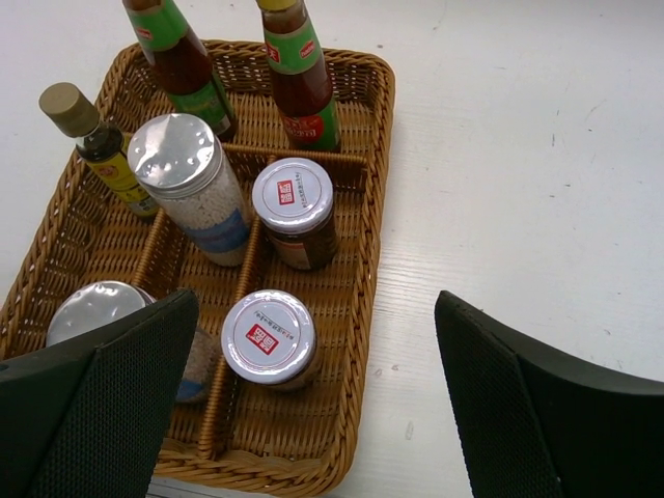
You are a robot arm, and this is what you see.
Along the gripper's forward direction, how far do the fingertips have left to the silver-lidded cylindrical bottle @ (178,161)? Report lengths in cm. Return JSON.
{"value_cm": 12.4}
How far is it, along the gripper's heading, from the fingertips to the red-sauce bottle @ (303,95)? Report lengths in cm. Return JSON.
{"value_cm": 22.3}
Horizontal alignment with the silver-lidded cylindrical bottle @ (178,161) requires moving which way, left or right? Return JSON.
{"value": "left"}
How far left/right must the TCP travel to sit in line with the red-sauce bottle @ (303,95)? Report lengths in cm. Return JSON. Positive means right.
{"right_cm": -1.8}
